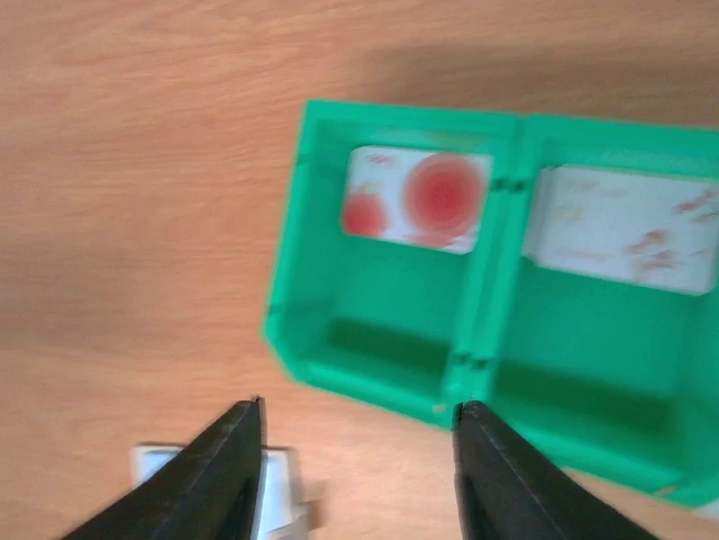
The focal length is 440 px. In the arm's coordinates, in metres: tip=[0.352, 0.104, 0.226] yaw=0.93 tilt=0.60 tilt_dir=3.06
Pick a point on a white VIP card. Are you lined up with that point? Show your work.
White VIP card: pixel (416, 197)
Spot straight below the gripper: (453, 346)
Gap right in the image ≈ -0.030 m
Gap up in the image ≈ 0.087 m
Image right, in the arm's axes = (cos(yaw), sin(yaw)) = (cos(0.93), sin(0.93)) = (0.598, 0.802)
Image up, in the arm's axes = (-sin(yaw), cos(yaw)) = (-0.802, 0.598)
Move = gap right × image right + gap up × image up = -0.030 × (0.598, 0.802) + 0.087 × (-0.802, 0.598) = (-0.088, 0.028) m
Goal = tip + move = (0.352, 0.104) + (-0.088, 0.028) = (0.264, 0.132) m
Distance to move = √((-0.088)² + 0.028²) = 0.092 m
Lined up (within 0.02 m)? 0.092 ≥ 0.02, so no
